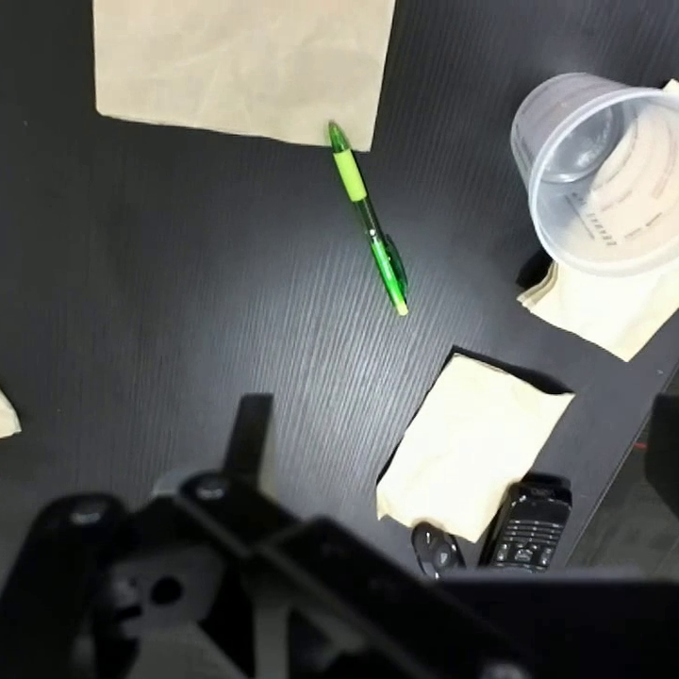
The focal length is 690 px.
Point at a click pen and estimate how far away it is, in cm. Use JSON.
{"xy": [366, 217], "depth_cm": 44.8}
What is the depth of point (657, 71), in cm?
40.7
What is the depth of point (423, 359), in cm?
51.2
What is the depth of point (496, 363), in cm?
51.3
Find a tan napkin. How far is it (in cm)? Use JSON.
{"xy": [238, 65], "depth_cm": 40.7}
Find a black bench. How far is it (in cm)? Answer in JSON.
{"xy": [173, 235], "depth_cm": 46.2}
